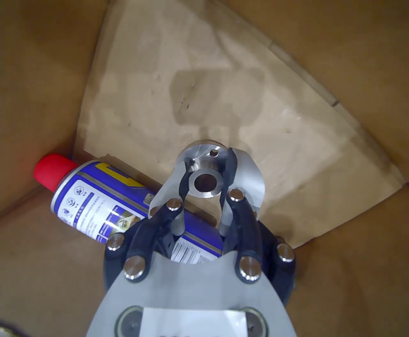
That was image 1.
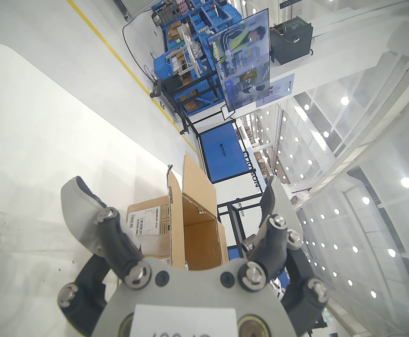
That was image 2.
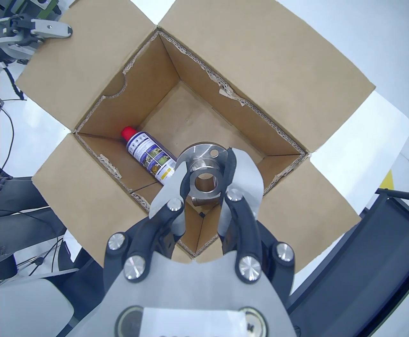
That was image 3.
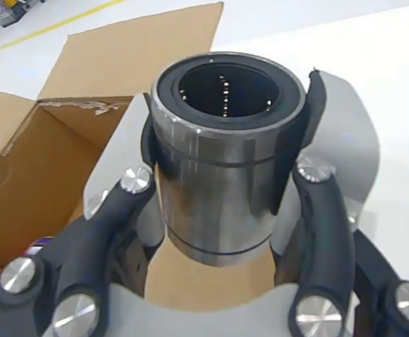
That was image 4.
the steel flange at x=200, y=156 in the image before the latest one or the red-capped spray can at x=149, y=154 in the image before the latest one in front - the steel flange
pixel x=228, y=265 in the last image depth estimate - 13.3 centimeters
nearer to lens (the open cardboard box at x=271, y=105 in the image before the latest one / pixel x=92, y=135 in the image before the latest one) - the open cardboard box at x=271, y=105 in the image before the latest one
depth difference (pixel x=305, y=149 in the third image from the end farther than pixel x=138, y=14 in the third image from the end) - 282.2 centimeters
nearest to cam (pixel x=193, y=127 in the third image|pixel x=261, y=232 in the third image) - pixel x=261, y=232 in the third image
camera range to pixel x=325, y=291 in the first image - 12.9 centimeters
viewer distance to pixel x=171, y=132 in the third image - 39.3 centimeters
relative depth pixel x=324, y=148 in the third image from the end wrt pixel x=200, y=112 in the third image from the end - 73.2 centimeters
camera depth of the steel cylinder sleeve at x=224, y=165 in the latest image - 9.7 centimeters
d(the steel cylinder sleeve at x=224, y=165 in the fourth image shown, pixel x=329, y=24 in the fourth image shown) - 47.5 centimeters
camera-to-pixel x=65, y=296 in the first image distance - 10.8 centimeters
